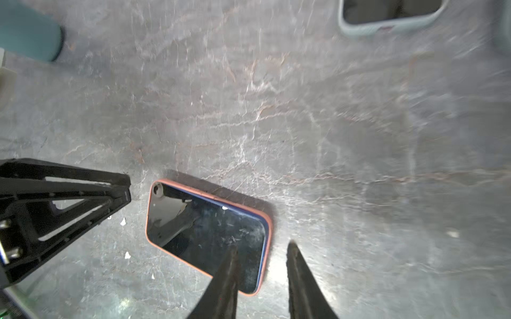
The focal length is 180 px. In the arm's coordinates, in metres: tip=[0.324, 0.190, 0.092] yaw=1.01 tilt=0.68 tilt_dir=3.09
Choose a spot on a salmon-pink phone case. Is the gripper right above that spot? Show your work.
Salmon-pink phone case: at (210, 197)
Spot straight below the gripper: (291, 220)
Gap right in the image ≈ -0.081 m
Gap up in the image ≈ 0.019 m
Image right, in the arm's axes = (cos(yaw), sin(yaw)) = (cos(1.01), sin(1.01)) = (0.532, 0.847)
Image up, in the arm's axes = (-sin(yaw), cos(yaw)) = (-0.847, 0.532)
Move = gap right × image right + gap up × image up = -0.081 × (0.532, 0.847) + 0.019 × (-0.847, 0.532) = (-0.059, -0.058) m
Target = tip + move = (0.324, 0.190) + (-0.059, -0.058) = (0.265, 0.132) m
Distance to move = √((-0.059)² + (-0.058)²) = 0.083 m
Lined up (within 0.02 m)? 0.083 ≥ 0.02, so no
